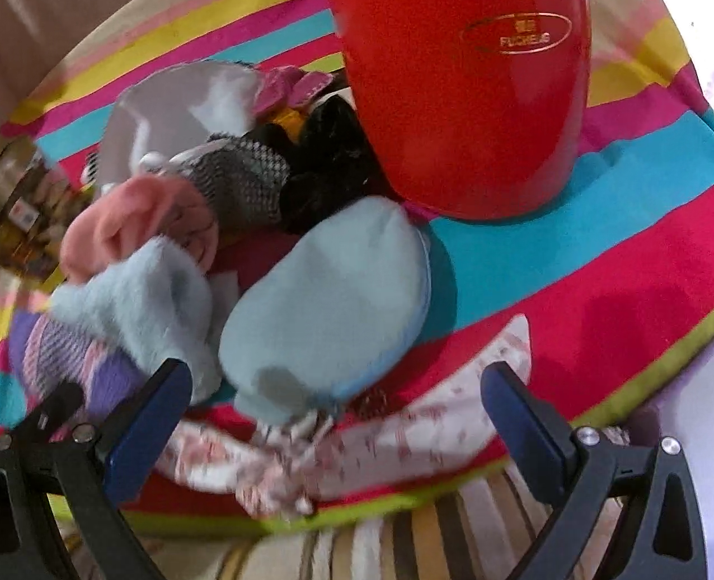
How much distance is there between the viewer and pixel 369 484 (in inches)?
5.92

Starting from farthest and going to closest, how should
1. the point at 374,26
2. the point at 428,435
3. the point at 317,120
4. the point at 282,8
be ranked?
1. the point at 282,8
2. the point at 317,120
3. the point at 428,435
4. the point at 374,26

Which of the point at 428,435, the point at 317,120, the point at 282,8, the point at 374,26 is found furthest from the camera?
the point at 282,8

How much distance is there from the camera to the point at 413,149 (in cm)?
15.1

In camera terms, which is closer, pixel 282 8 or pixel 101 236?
pixel 101 236

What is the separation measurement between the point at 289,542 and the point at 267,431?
6.7cm

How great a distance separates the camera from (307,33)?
0.37 metres

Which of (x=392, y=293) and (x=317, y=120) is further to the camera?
(x=317, y=120)

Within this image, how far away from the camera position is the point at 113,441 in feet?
0.22

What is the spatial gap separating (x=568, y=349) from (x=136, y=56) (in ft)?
2.01

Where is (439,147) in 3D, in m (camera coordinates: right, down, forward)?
(0.037, -0.062, 0.141)

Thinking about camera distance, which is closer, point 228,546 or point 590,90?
point 228,546

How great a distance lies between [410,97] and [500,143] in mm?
42

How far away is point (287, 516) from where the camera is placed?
0.15 m

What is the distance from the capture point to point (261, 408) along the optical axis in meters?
0.16

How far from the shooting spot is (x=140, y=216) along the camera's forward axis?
5.88 inches

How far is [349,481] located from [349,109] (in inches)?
8.46

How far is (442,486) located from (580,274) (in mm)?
136

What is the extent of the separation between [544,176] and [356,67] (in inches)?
4.11

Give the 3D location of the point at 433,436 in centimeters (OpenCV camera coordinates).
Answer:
(3.8, 7.1, 15.5)

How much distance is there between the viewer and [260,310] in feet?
0.55

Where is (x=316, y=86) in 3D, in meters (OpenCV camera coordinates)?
(-0.036, -0.193, 0.287)

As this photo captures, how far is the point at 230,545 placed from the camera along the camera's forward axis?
0.495 ft
